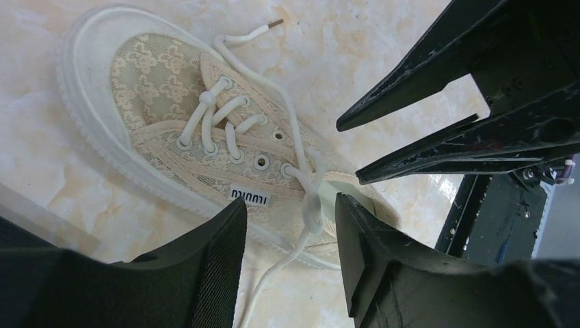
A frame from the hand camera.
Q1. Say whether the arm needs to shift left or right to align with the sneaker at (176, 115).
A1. left

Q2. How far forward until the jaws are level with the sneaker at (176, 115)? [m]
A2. roughly 0.062m

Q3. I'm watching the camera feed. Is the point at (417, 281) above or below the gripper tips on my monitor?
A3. below

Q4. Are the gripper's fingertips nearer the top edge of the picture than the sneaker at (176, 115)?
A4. no

